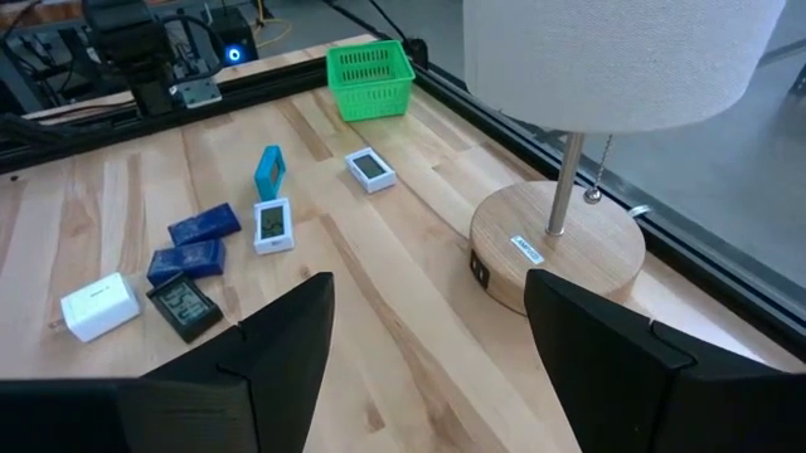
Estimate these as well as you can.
**With the camera turned upside down around its lens axis, which side of the small white display at (370, 170) would the white charger block at (98, 307) be on, right or left?**
right

**Does the white charger block at (98, 307) lie within pixel columns width / 2 to width?**
no

